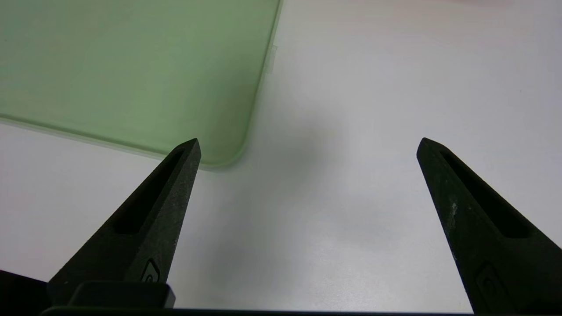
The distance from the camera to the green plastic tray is 29.8 centimeters.
